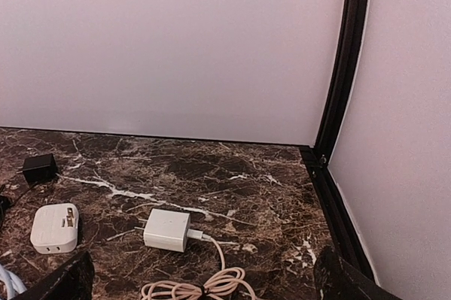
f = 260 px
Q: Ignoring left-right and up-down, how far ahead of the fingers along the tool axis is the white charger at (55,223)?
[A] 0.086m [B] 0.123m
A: B
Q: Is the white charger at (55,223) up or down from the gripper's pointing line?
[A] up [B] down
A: B
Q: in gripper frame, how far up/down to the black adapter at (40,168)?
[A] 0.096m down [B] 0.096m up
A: A
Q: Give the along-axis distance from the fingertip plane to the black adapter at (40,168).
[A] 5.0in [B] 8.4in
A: B
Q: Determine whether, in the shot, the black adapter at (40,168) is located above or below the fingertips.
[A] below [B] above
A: B
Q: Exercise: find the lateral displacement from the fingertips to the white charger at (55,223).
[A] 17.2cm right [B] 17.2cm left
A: B
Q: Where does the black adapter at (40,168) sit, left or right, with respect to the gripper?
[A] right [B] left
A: B
